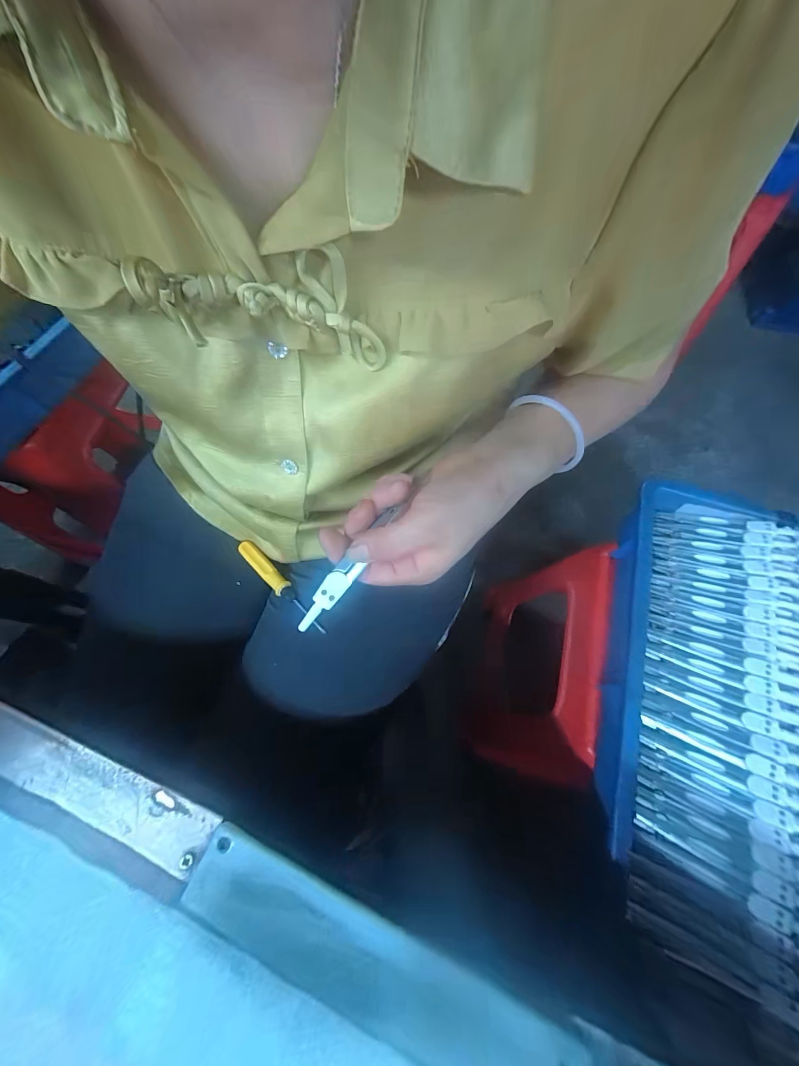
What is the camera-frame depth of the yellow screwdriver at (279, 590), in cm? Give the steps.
Edges: (241, 542), (321, 633)
Real size across the view ≈ 11.1 cm
Size in pixels = √((321 − 241)² + (633 − 542)²) = 121 px
Focal length ≈ 370 px
Depth = focal length × real size ÷ size in pixels = 370 × 11.1 ÷ 121 = 33.9 cm
